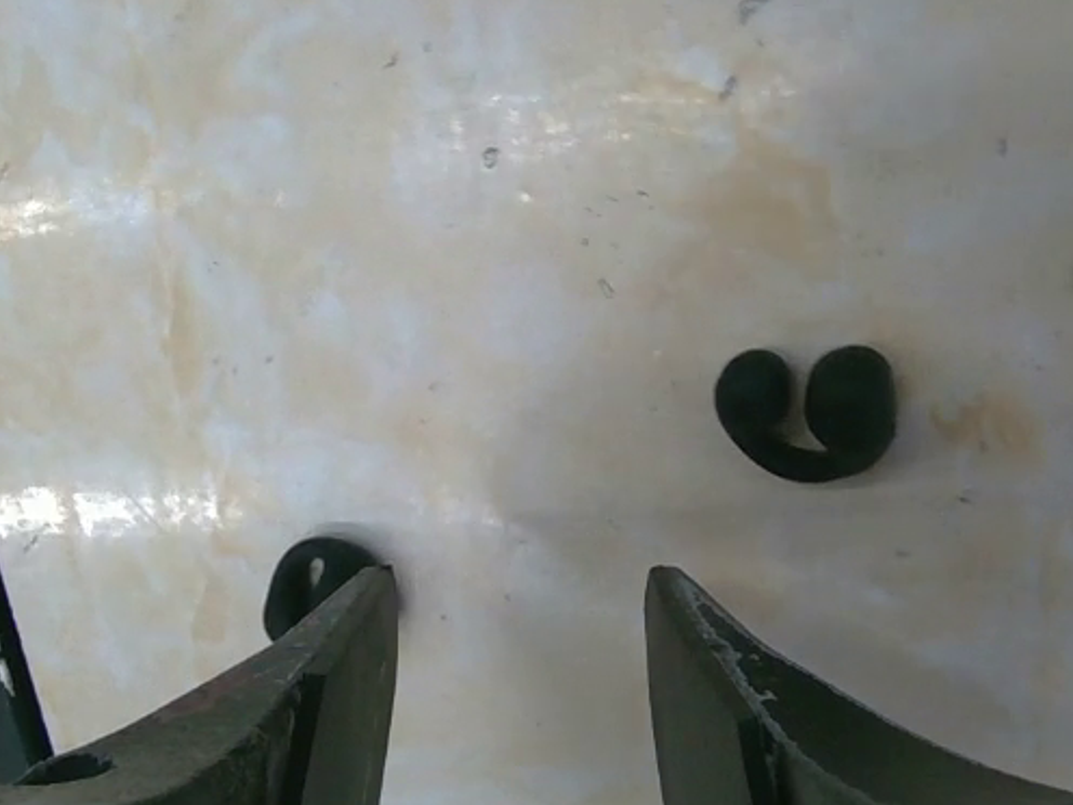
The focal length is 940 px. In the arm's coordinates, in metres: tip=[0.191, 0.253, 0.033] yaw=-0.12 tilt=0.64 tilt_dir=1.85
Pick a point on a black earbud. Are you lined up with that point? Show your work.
Black earbud: at (846, 379)
Going straight down, the gripper lands at: (557, 541)
Error right in the picture ≈ 0.047 m
Error up in the picture ≈ 0.035 m
Picture right, in the arm's axes = (cos(yaw), sin(yaw)) = (cos(-0.12), sin(-0.12)) = (0.993, -0.120)
Picture up, in the arm's axes = (-sin(yaw), cos(yaw)) = (0.120, 0.993)
Move = error right × picture right + error up × picture up = 0.047 × (0.993, -0.120) + 0.035 × (0.120, 0.993) = (0.051, 0.029) m
Target = tip + move = (0.191, 0.253) + (0.051, 0.029) = (0.242, 0.282) m
Length of the move = √(0.051² + 0.029²) = 0.059 m
Lined up (within 0.02 m)? 0.059 ≥ 0.02, so no
